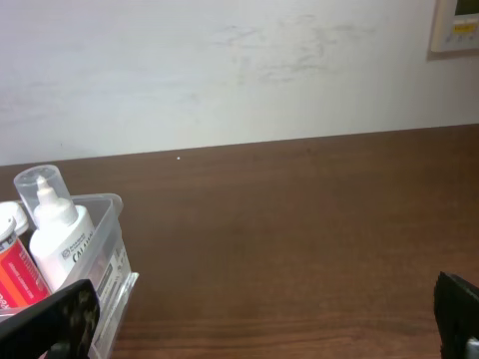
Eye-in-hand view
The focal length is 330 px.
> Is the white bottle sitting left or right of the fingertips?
Left
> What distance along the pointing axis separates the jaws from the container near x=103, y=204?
180 mm
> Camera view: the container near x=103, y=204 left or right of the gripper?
Left
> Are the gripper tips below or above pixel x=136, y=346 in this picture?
Above
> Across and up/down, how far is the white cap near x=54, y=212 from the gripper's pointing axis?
150 mm left, 53 mm down
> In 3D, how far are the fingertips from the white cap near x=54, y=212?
210 mm
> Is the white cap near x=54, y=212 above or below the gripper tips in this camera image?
Above
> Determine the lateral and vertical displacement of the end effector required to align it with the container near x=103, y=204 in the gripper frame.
135 mm left, 70 mm down
